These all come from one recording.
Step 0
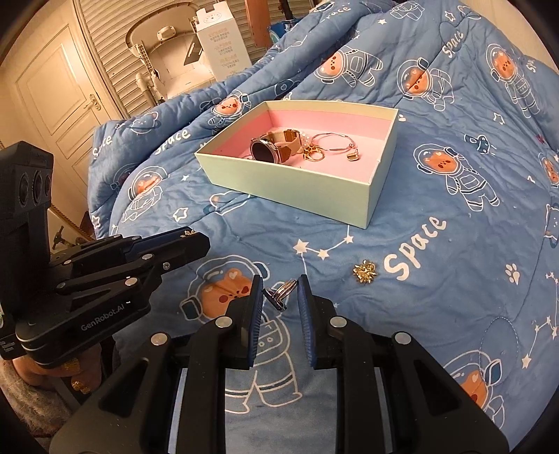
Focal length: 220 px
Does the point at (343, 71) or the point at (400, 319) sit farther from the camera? the point at (343, 71)
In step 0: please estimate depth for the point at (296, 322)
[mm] 134 mm
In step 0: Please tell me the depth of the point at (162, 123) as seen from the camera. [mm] 312 mm
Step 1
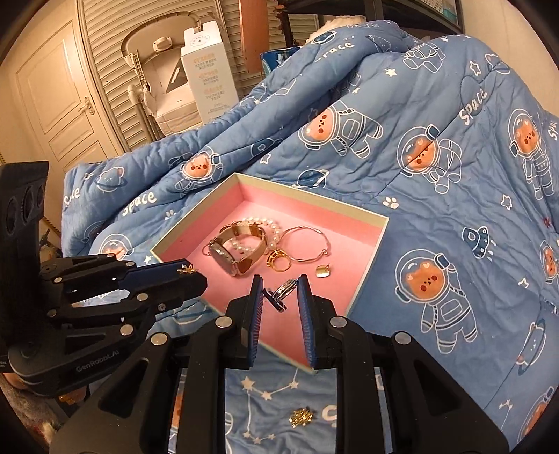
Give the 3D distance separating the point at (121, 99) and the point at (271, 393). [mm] 1541 mm
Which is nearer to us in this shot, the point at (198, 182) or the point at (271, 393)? the point at (271, 393)
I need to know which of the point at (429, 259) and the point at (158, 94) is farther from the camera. the point at (158, 94)
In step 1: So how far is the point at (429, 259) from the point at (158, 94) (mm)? 1402 mm
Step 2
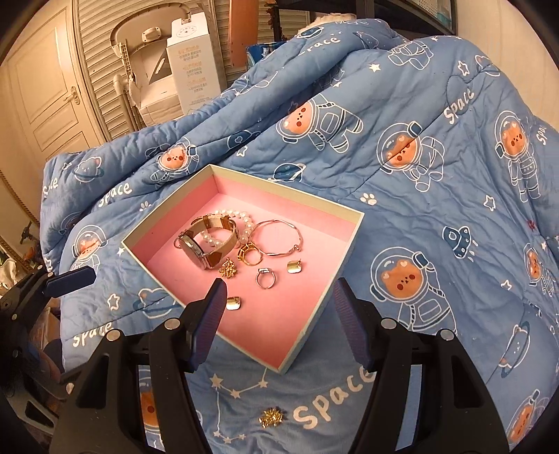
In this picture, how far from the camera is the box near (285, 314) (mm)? 179 mm
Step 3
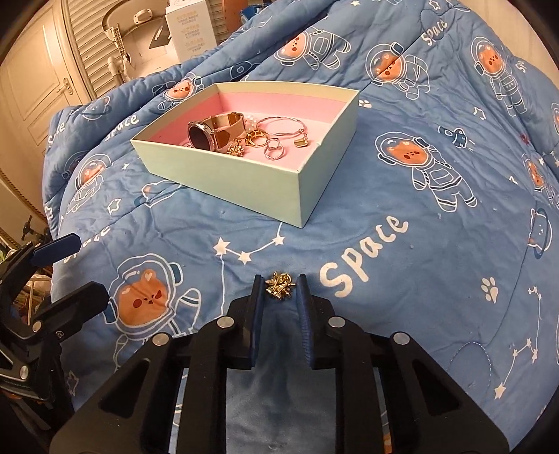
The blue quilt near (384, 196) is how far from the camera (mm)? 151 mm
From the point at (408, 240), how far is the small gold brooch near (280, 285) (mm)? 90 mm
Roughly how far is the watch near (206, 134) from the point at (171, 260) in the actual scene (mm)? 121 mm
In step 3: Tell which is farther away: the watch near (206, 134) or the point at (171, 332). the watch near (206, 134)
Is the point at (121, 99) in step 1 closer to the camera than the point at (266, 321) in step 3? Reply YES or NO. NO
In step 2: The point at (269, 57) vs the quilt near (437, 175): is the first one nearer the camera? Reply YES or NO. NO
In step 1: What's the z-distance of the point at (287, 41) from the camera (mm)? 666 mm
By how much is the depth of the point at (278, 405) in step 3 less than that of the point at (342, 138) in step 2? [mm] 173 mm
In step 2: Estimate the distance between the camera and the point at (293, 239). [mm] 230 mm
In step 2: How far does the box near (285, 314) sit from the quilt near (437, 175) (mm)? 264 mm
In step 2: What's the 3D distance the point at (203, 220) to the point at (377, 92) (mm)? 257 mm
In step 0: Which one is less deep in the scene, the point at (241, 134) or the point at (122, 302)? the point at (122, 302)
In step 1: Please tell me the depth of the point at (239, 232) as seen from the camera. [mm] 248 mm
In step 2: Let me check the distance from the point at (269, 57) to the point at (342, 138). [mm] 242 mm
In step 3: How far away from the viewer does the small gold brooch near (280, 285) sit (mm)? 120 mm
